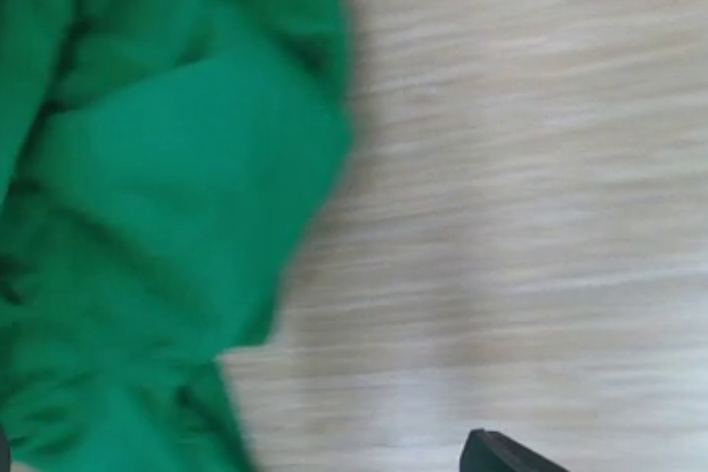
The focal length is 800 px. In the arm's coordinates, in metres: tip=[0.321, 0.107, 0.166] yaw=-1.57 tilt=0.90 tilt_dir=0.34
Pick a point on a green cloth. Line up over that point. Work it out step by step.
Green cloth: pixel (33, 192)
Going straight down, the gripper lands at: (395, 387)
Offset right in the picture ≈ -0.134 m
Offset up in the picture ≈ 0.073 m
Picture right, in the arm's axes = (cos(yaw), sin(yaw)) = (cos(-1.57), sin(-1.57)) = (0.001, -1.000)
Picture up, in the arm's axes = (-sin(yaw), cos(yaw)) = (1.000, 0.001)
Move = offset right × picture right + offset up × picture up = -0.134 × (0.001, -1.000) + 0.073 × (1.000, 0.001) = (0.073, 0.134) m
Target = tip + move = (0.321, 0.107) + (0.073, 0.134) = (0.394, 0.241) m
Length of the move = √(0.073² + 0.134²) = 0.153 m
Lined up to begin with (within 0.02 m)? 0.153 ≥ 0.02, so no
